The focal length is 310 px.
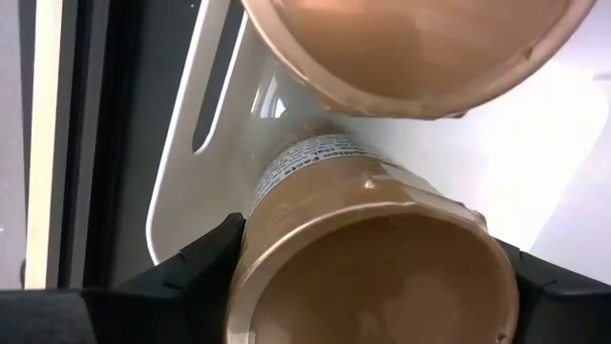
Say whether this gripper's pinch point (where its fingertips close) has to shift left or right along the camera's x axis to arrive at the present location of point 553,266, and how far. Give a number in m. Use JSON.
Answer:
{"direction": "right", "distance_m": 0.043}

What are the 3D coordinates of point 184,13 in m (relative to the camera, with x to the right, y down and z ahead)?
(-0.060, -0.078, 0.149)

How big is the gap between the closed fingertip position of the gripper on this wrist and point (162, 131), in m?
0.113

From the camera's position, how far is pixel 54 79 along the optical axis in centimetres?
13.1

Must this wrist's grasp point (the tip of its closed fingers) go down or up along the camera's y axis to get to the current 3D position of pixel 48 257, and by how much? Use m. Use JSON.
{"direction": "down", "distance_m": 0.023}

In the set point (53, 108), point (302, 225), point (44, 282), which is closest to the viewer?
point (302, 225)

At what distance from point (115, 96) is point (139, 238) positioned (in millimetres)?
83

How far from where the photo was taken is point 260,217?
0.078 m

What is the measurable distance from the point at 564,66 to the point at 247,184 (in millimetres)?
171

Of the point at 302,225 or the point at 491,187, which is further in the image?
the point at 491,187

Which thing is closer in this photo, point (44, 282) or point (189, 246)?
point (189, 246)

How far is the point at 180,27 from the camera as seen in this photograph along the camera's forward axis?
15.1 cm

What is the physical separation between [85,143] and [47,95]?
2.5 centimetres

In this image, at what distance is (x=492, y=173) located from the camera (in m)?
0.173

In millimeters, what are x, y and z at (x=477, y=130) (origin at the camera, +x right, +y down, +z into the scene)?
(91, -24, 166)

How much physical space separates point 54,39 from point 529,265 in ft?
0.602

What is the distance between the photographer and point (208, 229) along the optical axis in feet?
0.593

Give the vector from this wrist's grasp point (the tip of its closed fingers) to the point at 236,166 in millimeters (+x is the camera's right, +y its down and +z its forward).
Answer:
(-51, -24, 63)

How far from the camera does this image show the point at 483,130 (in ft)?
0.545

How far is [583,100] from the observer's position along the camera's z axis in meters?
0.153

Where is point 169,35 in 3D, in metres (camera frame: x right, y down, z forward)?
(-0.069, -0.069, 0.153)

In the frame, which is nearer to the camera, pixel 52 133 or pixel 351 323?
pixel 351 323

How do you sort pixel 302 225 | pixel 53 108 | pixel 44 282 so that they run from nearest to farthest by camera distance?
pixel 302 225 → pixel 53 108 → pixel 44 282

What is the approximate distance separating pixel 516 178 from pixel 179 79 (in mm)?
190

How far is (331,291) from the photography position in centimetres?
6.8

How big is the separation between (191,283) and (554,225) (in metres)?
0.190

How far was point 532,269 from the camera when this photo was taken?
64mm
